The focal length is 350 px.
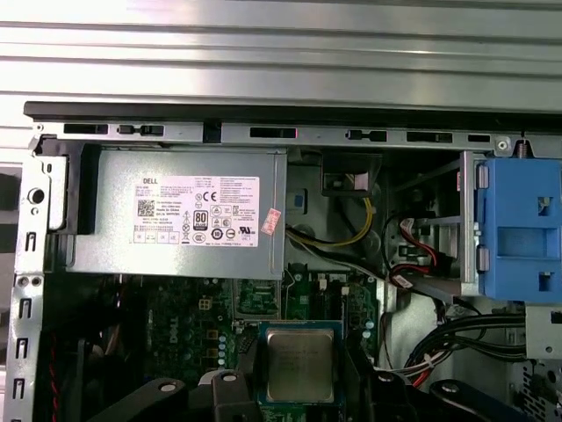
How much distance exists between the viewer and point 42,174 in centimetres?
20.2

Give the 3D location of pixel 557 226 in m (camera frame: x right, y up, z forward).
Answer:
(0.157, -0.006, 0.195)

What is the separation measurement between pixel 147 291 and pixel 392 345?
0.251 meters

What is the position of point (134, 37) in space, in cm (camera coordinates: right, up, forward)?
(-16.2, 19.9, 38.5)

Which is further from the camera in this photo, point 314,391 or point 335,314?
point 335,314

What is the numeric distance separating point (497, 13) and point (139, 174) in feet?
1.366

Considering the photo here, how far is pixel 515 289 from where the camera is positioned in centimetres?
19.4

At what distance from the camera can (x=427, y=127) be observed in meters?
0.202

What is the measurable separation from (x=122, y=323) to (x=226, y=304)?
103 mm

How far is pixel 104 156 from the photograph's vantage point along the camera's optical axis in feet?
0.708

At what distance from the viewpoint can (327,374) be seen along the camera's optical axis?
151 mm

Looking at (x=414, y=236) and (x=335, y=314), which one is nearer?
(x=414, y=236)

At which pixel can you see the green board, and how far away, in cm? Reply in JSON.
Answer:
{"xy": [176, 330], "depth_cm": 34.9}

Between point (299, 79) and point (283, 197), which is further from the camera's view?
point (299, 79)

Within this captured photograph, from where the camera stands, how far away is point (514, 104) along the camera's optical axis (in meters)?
0.376

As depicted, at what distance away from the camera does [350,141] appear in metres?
0.204

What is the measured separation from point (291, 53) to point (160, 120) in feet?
0.760

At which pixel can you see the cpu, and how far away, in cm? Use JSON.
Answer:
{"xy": [300, 364], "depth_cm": 15.1}

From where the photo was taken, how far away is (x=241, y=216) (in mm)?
212
